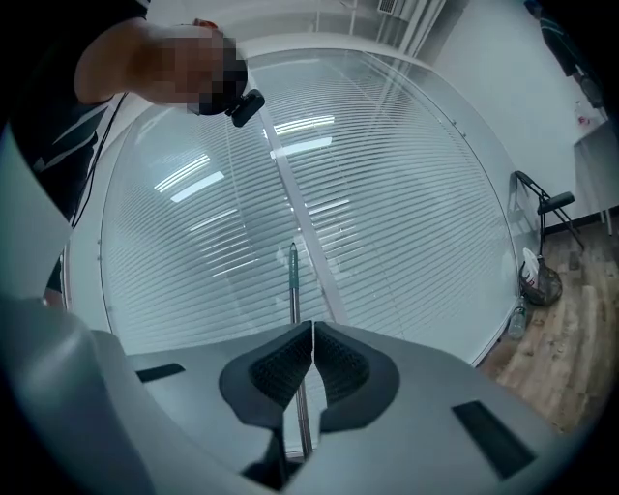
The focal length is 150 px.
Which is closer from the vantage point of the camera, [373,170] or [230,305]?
[230,305]

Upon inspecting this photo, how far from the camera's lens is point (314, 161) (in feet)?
1.291

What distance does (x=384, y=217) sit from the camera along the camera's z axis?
0.373m

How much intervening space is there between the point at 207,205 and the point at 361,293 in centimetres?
50.1

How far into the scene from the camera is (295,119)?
42.0 centimetres

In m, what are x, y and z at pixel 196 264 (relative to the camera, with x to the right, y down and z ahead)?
(-0.328, 0.044, 0.355)

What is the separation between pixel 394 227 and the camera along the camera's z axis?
371mm

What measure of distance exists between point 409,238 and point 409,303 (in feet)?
0.592

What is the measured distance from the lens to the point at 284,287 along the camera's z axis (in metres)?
0.349

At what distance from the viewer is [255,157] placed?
398 mm

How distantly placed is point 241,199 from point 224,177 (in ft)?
0.358

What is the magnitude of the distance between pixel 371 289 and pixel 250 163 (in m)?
0.504

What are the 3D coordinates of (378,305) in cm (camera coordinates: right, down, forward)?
(17.3, 14.4, 34.1)

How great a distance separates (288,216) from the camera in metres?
0.373

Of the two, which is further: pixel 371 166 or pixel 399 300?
pixel 371 166

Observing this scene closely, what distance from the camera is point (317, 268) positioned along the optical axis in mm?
353
